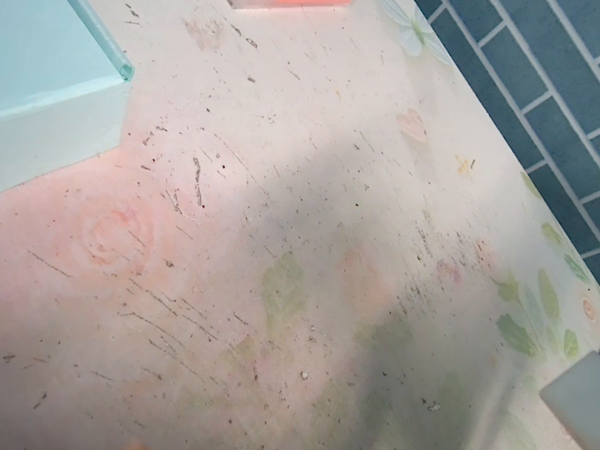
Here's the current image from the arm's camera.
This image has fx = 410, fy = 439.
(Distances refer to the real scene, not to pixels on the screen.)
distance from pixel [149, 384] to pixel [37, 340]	47 mm.
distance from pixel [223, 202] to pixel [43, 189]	87 mm.
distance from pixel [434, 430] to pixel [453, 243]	147 mm.
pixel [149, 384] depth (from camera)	170 mm.
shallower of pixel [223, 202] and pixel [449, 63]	Pixel [223, 202].
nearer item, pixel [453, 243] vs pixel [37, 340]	Pixel [37, 340].
